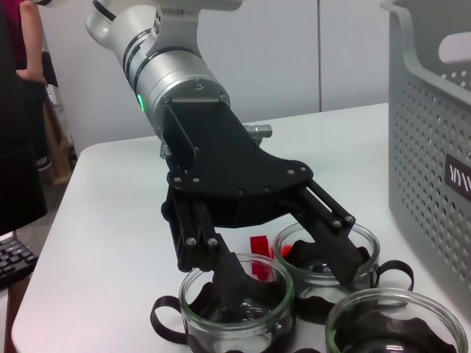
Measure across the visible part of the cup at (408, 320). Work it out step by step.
Actual size ≈ 7.5 cm
Edge pixels: (327, 320), (458, 320)
Size in pixels = 458 − 327 = 131 px
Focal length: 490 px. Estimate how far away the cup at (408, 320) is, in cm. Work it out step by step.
Distance = focal length × actual size ÷ size in pixels = 490 × 7.5 ÷ 131 = 28.1 cm
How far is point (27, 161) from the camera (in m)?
0.722
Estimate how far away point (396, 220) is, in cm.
44.0
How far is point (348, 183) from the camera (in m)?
0.530
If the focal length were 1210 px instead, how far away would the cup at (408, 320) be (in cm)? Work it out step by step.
Distance = focal length × actual size ÷ size in pixels = 1210 × 7.5 ÷ 131 = 69.3 cm
